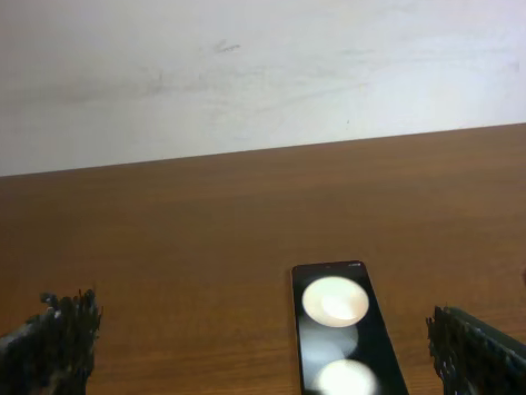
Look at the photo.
(1) Give me the fingertip distance to the phone. I need it in cm. A rough figure will do. Return JSON.
Solution: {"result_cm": 20}
